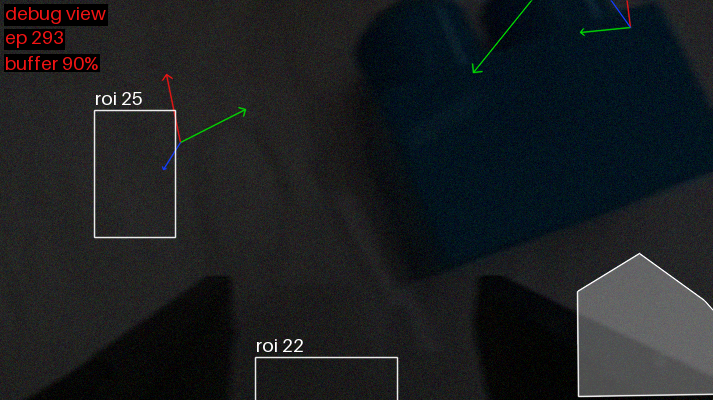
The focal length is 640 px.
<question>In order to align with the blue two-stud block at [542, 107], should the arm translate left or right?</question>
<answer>Right</answer>
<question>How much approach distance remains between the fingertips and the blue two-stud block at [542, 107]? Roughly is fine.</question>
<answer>About 3cm</answer>
